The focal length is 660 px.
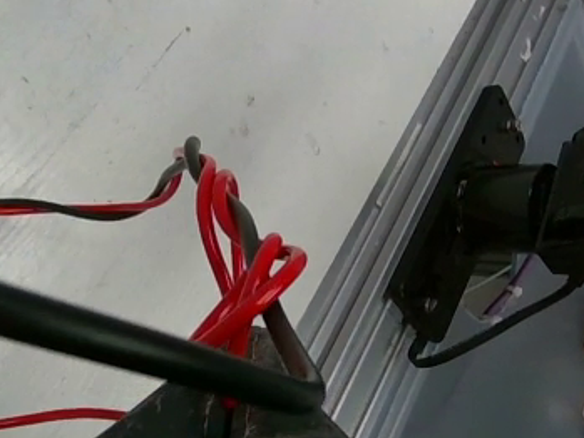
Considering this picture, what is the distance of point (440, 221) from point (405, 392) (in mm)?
121

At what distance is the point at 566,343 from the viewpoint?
0.65 meters

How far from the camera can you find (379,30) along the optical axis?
41.8 cm

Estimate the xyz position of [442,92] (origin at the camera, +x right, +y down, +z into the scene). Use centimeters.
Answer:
(10.6, -8.9, 47.6)

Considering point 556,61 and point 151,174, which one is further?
point 556,61

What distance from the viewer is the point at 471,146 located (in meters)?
0.49

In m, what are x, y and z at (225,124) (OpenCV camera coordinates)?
(-0.033, -0.046, 0.327)

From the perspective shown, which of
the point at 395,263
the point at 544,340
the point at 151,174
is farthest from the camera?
the point at 544,340

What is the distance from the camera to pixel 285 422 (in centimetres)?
8.9

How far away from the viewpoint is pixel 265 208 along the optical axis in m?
0.35

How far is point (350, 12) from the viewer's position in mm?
396

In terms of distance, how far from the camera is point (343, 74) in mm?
393

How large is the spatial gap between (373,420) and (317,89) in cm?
21.4

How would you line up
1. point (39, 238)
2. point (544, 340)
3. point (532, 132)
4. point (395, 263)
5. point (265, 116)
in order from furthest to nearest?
point (544, 340) > point (532, 132) > point (395, 263) > point (265, 116) > point (39, 238)

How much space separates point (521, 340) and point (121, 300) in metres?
0.41

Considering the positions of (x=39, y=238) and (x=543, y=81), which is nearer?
(x=39, y=238)

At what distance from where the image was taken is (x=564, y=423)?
657 millimetres

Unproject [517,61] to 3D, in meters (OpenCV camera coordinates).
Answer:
(0.185, -0.129, 0.556)

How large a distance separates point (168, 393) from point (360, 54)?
335 millimetres

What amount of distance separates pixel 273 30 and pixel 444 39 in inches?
6.72

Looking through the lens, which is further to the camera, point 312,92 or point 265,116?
point 312,92

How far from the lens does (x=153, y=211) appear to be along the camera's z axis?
0.972ft

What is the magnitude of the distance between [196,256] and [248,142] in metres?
0.07
